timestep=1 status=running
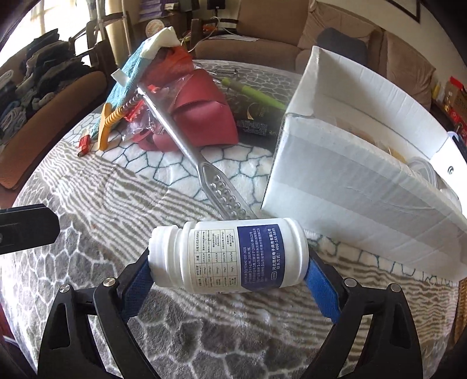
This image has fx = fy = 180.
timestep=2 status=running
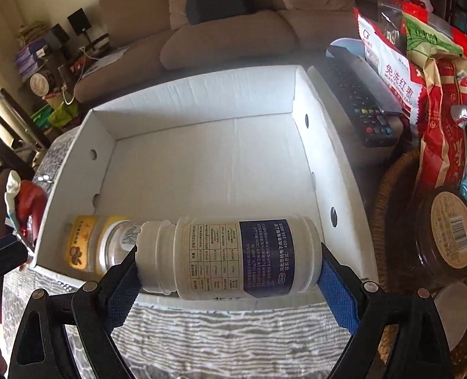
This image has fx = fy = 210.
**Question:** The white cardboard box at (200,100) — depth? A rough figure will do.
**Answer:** about 33 centimetres

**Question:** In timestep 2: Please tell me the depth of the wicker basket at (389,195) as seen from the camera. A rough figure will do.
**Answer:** about 18 centimetres

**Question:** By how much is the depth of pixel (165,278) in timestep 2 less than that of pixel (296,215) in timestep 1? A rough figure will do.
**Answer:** 5 centimetres

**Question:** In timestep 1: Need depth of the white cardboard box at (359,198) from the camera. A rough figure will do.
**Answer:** about 9 centimetres

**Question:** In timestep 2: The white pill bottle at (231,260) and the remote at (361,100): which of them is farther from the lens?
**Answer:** the remote

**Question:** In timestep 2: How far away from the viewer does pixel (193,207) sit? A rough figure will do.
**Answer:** about 29 centimetres

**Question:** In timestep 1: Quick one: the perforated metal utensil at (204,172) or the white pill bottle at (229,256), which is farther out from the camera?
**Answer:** the perforated metal utensil

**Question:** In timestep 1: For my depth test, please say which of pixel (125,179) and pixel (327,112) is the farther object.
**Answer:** pixel (327,112)

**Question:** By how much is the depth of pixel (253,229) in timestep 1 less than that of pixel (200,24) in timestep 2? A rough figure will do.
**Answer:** 76 centimetres

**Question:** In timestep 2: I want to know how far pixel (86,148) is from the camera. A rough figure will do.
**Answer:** about 31 centimetres

